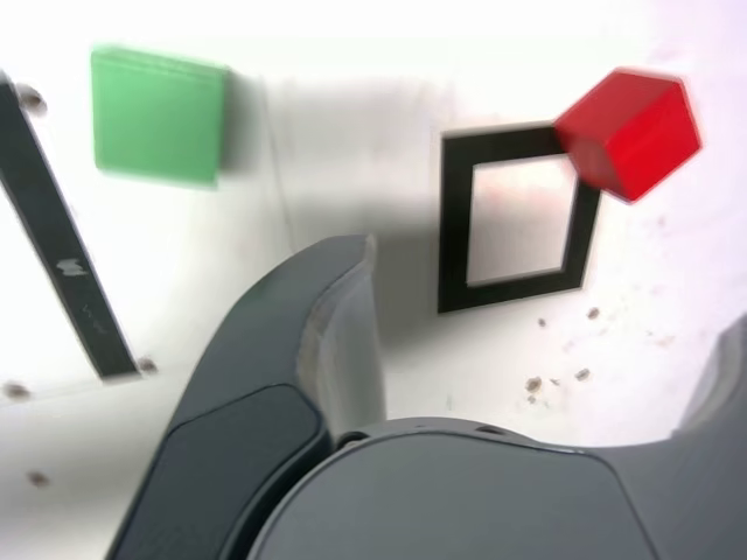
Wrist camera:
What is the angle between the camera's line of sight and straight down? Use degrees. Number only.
33
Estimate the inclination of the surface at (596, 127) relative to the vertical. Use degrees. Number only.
3
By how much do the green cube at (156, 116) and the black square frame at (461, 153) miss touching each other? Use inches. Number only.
4
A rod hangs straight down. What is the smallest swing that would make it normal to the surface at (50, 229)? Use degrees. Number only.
0
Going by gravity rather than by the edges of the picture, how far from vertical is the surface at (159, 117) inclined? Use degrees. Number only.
89
